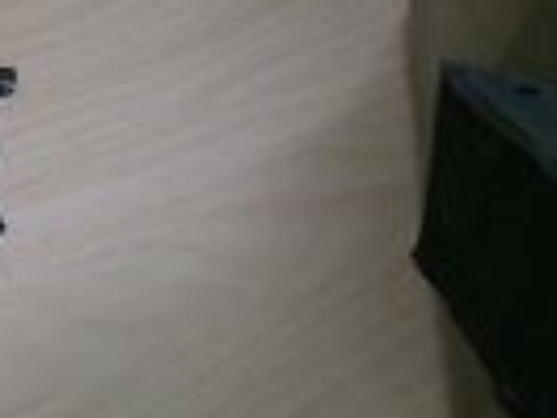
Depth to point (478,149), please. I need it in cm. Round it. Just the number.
9

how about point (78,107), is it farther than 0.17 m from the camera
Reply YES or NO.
YES.

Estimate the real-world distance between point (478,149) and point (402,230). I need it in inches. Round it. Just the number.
8

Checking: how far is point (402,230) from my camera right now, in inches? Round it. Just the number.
11

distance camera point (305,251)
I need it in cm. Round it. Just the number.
27

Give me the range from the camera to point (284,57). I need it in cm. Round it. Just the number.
31

